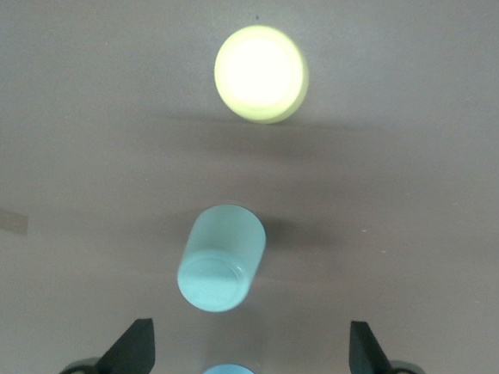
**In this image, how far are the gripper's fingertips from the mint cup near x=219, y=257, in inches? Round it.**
4

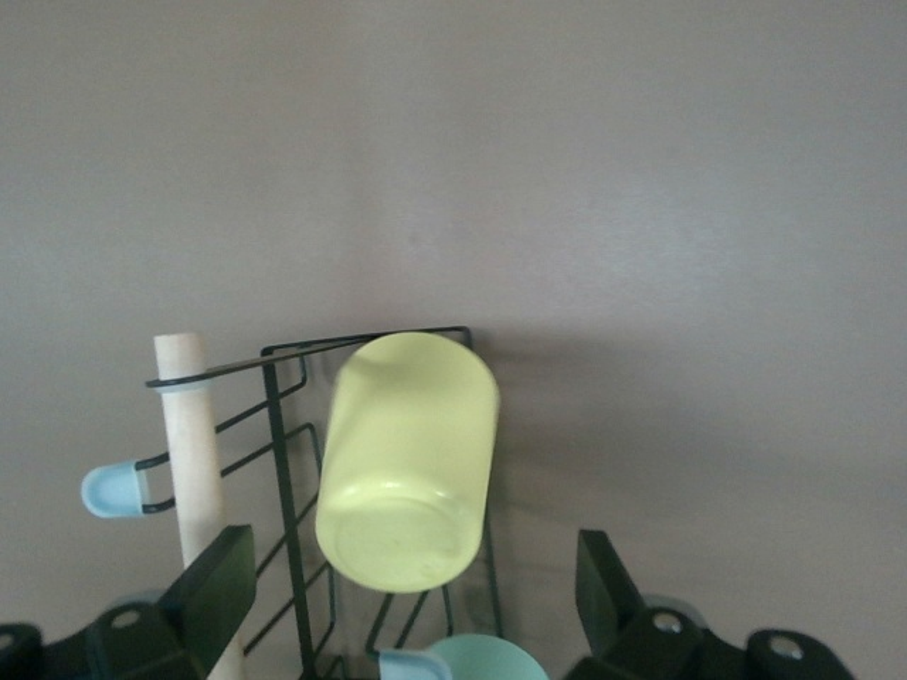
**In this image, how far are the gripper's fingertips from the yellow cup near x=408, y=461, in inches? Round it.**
1

